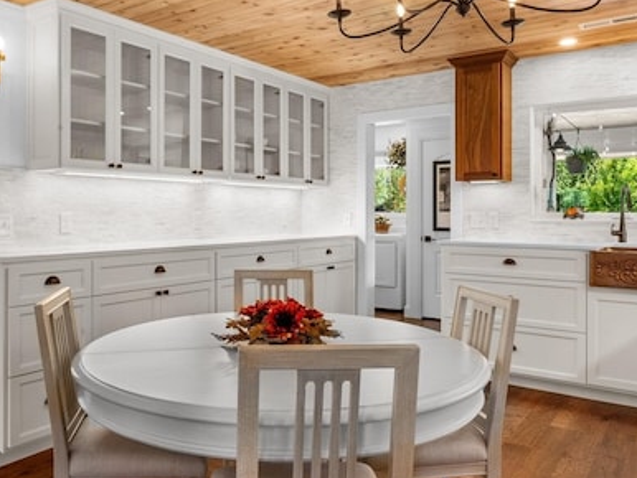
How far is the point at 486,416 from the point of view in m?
2.14

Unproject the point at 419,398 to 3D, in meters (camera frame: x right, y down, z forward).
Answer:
(0.25, 0.39, 1.54)

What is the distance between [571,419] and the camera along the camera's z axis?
3.74m

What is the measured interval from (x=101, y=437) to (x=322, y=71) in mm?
3905

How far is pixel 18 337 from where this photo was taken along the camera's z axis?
2.70 meters

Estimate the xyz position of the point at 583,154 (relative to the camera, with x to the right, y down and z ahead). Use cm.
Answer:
(199, -66, 475)

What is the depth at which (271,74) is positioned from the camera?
4.89m

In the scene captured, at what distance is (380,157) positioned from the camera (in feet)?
24.7

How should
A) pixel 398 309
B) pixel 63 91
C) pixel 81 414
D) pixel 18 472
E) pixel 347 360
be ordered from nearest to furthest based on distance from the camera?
pixel 347 360 < pixel 81 414 < pixel 18 472 < pixel 63 91 < pixel 398 309

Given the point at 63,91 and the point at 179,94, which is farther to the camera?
the point at 179,94

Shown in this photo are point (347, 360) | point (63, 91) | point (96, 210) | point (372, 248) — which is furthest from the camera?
point (372, 248)

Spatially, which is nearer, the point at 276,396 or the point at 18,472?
the point at 276,396

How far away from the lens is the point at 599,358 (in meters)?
4.05

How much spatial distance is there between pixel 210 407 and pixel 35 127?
2.52 meters

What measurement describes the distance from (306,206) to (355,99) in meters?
1.12

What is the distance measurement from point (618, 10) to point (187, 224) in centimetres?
319

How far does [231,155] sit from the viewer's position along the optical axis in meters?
4.43

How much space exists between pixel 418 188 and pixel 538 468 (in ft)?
12.5

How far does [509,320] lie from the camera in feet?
6.88

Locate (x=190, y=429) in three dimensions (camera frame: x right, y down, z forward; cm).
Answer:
(-31, 46, 144)

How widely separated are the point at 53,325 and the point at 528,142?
12.9 feet

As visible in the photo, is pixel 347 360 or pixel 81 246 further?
pixel 81 246

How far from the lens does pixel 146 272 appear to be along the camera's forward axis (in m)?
3.32
